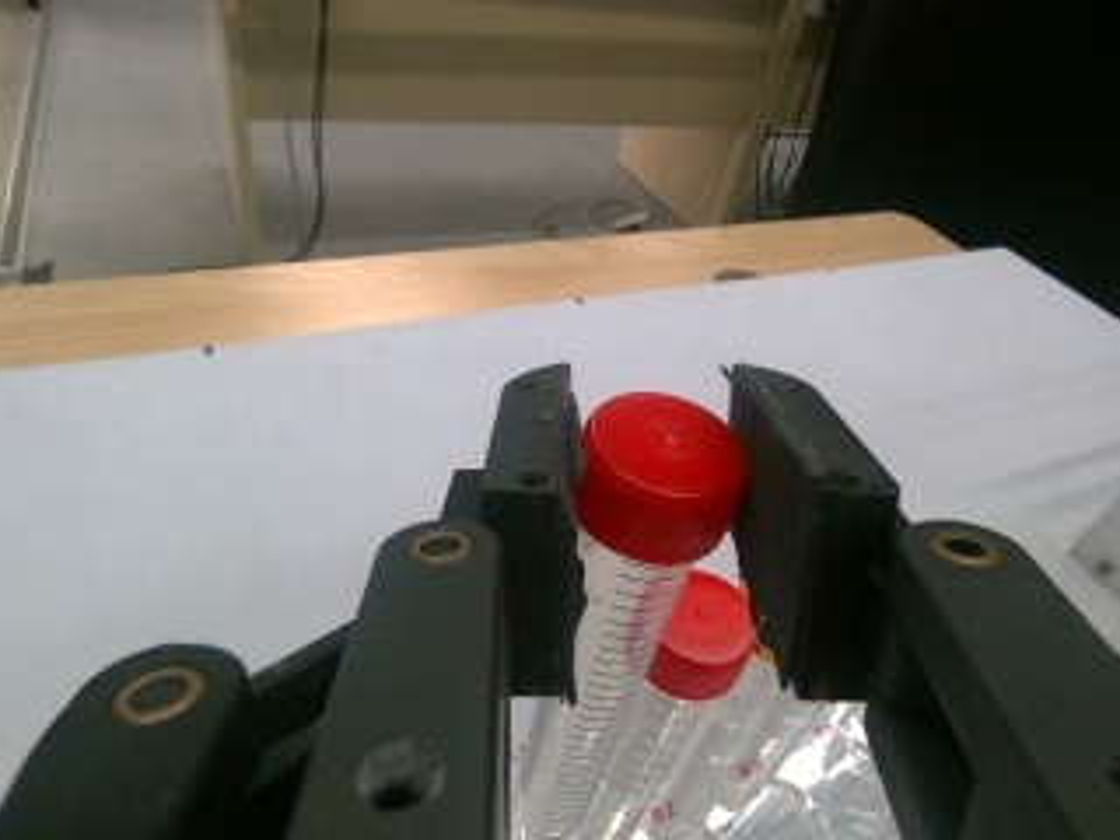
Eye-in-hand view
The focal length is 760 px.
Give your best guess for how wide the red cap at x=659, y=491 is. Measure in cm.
1.9 centimeters
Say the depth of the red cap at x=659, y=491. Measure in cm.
9.5 centimeters
